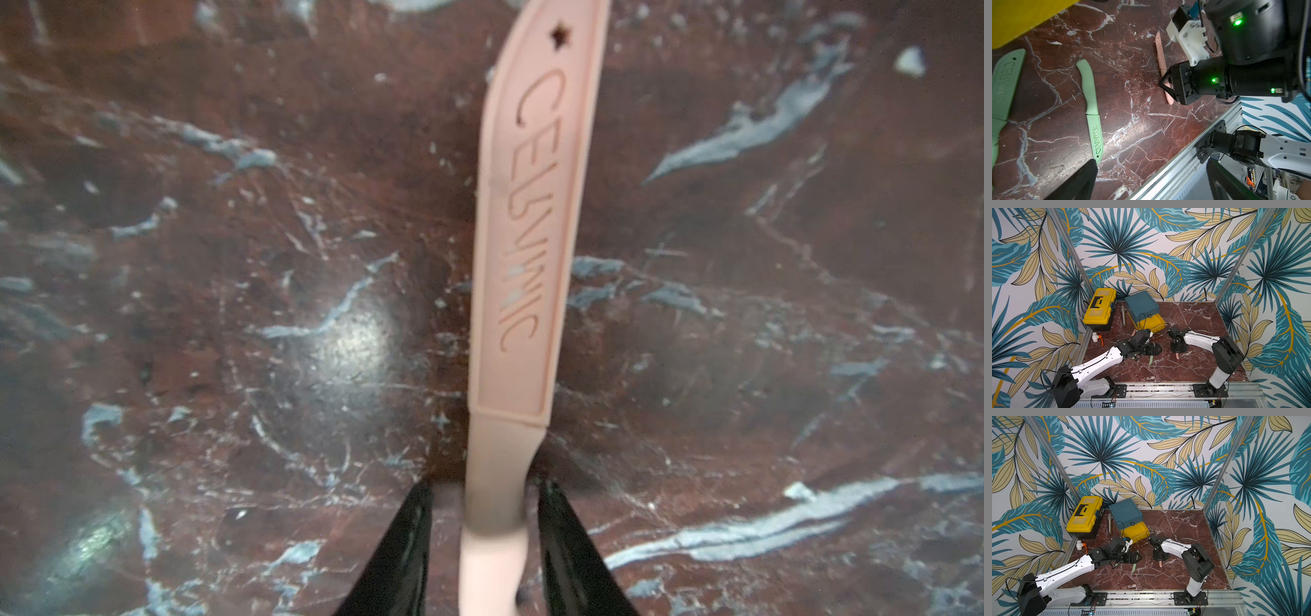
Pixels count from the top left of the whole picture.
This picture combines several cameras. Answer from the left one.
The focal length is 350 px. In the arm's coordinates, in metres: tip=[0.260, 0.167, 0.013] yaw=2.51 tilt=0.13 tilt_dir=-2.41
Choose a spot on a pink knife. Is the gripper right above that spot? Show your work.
Pink knife: pixel (525, 239)
Where the gripper would land: (486, 499)
Error right in the picture ≈ 0.007 m
Error up in the picture ≈ 0.068 m
Picture right, in the arm's axes = (cos(yaw), sin(yaw)) = (cos(2.51), sin(2.51)) = (-0.807, 0.590)
Picture up, in the arm's axes = (-sin(yaw), cos(yaw)) = (-0.590, -0.807)
Move = error right × picture right + error up × picture up = 0.007 × (-0.807, 0.590) + 0.068 × (-0.590, -0.807) = (-0.046, -0.051) m
Goal = tip + move = (0.260, 0.167) + (-0.046, -0.051) = (0.214, 0.116) m
Distance to move = √((-0.046)² + (-0.051)²) = 0.069 m
Lined up (within 0.02 m)? 0.069 ≥ 0.02, so no
